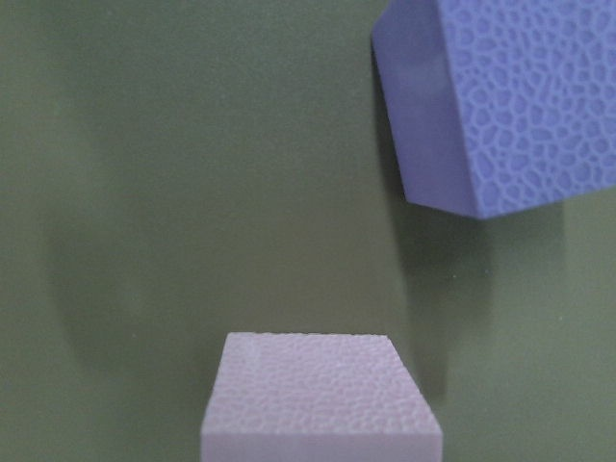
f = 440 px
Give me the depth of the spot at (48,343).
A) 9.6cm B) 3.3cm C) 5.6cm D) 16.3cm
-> D) 16.3cm
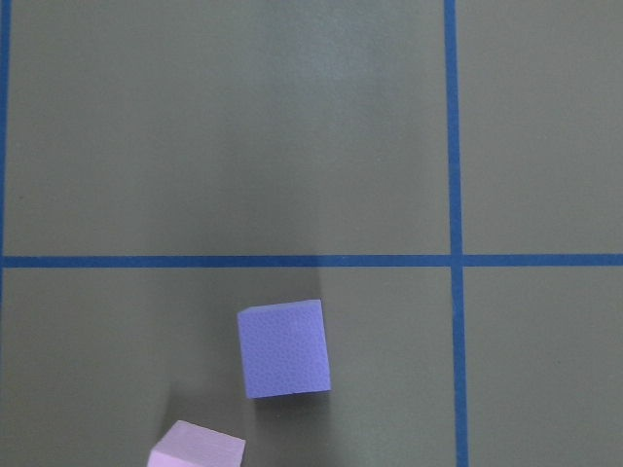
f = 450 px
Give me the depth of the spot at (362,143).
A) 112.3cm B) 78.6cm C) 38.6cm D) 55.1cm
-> C) 38.6cm
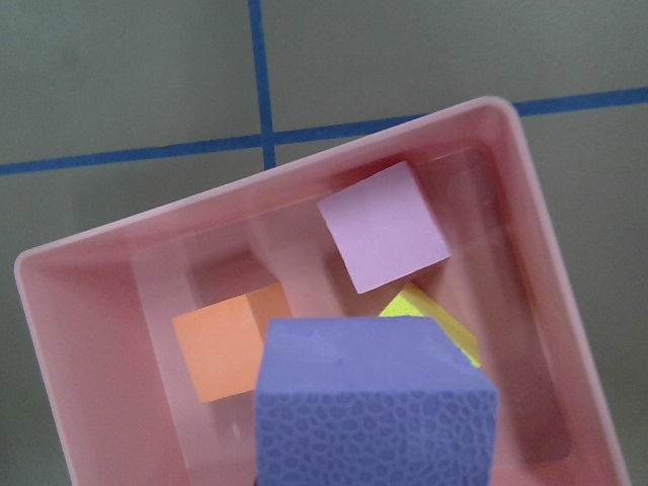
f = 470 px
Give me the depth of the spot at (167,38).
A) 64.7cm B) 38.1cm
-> B) 38.1cm
